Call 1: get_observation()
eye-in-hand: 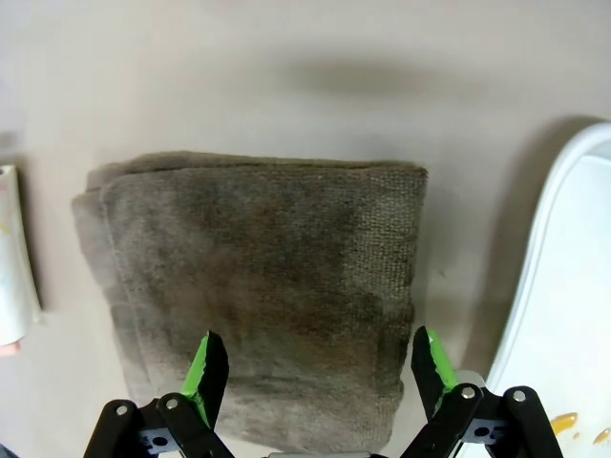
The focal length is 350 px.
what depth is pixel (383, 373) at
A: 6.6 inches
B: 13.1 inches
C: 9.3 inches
A
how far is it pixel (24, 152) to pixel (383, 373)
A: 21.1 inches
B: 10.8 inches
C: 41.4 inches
B
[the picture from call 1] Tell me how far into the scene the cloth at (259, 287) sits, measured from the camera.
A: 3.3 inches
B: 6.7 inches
B
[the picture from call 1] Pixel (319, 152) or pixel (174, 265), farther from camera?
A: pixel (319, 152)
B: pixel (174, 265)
B
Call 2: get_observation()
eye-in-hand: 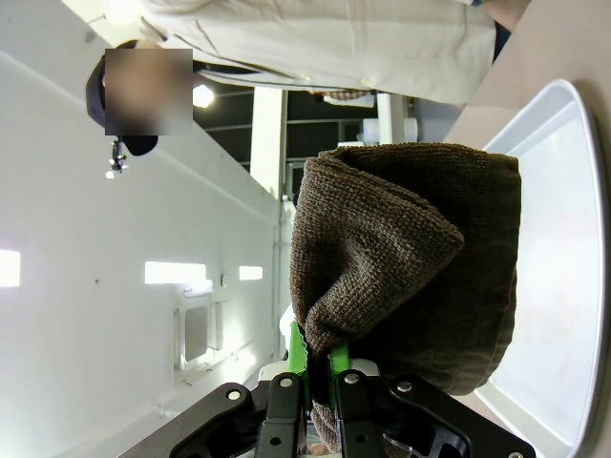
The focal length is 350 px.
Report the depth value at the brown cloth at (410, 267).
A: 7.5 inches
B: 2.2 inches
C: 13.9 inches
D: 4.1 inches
D
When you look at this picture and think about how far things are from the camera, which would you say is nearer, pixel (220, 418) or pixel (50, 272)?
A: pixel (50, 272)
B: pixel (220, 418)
B
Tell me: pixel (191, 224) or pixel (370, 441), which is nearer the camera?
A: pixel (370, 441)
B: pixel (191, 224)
A
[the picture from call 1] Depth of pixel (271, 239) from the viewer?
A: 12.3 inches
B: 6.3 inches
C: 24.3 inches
B
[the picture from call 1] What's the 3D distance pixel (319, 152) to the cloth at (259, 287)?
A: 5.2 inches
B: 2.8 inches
B
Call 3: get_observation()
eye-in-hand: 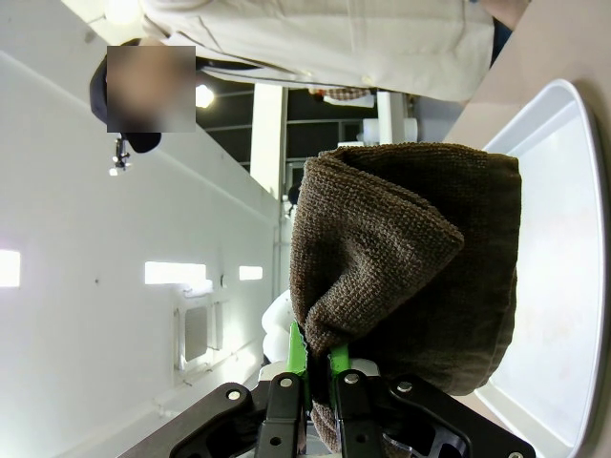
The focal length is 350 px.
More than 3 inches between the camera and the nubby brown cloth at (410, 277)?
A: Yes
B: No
A
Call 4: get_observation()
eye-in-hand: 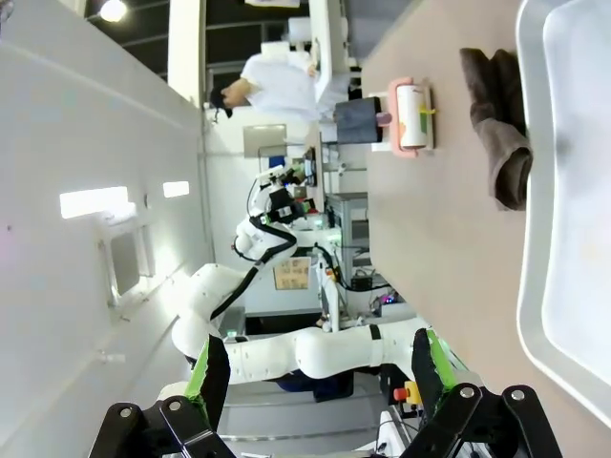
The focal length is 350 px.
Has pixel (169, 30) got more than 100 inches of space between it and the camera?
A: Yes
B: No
A
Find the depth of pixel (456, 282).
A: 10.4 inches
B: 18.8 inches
B
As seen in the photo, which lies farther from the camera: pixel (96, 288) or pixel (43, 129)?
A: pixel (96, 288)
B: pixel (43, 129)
A
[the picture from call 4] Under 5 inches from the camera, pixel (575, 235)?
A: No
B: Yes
A
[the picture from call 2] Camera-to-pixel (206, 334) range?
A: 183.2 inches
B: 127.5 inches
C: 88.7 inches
B
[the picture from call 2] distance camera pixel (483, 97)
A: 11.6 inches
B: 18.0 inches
B
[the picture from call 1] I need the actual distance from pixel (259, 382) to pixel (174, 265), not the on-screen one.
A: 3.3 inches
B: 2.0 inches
A
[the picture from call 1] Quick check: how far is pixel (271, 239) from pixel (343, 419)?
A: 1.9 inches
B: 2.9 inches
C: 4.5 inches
C
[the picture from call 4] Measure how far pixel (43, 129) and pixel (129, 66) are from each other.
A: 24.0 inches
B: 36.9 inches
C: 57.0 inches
C
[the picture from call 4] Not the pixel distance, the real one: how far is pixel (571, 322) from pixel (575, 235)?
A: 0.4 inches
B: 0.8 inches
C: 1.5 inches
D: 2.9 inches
D
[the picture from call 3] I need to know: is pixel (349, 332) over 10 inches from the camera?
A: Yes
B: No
B
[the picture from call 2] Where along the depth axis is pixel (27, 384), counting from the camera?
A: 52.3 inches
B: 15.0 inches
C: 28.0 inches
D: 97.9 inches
A
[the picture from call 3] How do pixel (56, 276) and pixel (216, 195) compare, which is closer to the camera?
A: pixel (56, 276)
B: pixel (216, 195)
A
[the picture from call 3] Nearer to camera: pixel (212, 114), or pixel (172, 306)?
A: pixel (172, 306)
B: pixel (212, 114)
A
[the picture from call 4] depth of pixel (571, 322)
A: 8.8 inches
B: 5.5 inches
A
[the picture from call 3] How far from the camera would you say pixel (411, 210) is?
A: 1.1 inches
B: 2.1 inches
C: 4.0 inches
C
